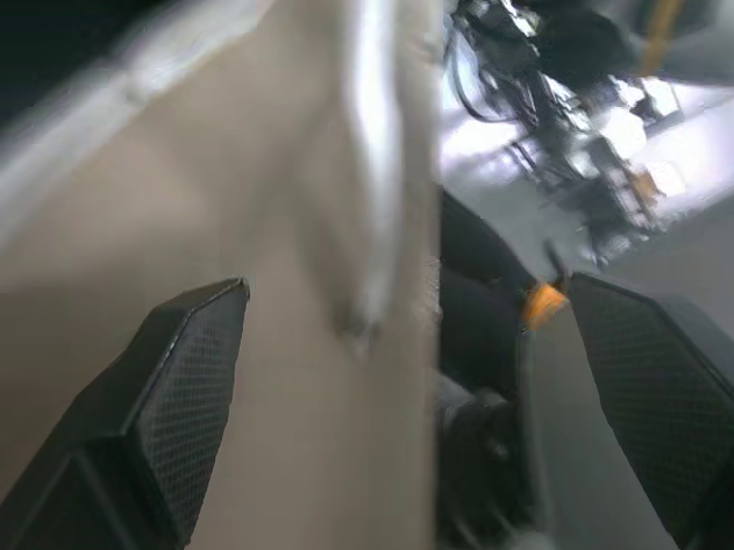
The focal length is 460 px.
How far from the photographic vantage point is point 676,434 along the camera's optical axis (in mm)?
67

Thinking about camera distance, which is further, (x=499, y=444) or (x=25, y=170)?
(x=499, y=444)

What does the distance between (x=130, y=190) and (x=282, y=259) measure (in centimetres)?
4.4

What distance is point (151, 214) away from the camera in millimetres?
110

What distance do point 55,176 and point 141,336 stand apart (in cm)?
4.6

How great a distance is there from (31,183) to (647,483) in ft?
0.40

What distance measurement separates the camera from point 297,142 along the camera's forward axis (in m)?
0.17

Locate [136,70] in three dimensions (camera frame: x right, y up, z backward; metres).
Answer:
(-0.059, 0.053, -0.118)

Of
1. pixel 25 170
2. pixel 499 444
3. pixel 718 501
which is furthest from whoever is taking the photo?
pixel 499 444

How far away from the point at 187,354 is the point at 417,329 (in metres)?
0.11

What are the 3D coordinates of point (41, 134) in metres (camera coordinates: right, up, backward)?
(-0.065, 0.028, -0.092)

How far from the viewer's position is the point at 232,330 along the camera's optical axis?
9.1cm

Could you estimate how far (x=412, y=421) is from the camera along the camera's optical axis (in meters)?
0.15

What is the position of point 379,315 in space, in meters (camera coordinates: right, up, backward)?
(0.004, -0.014, -0.156)

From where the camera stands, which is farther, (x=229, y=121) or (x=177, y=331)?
(x=229, y=121)

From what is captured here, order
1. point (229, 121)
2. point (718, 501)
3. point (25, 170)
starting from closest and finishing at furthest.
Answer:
point (718, 501), point (25, 170), point (229, 121)

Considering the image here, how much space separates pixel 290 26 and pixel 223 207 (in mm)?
109

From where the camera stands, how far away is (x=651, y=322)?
7.4cm

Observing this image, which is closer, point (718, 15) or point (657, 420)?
point (657, 420)

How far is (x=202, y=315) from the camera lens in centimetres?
7.6

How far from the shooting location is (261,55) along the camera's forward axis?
171 mm

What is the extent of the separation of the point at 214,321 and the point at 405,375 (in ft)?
0.28

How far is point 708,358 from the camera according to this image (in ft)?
0.21
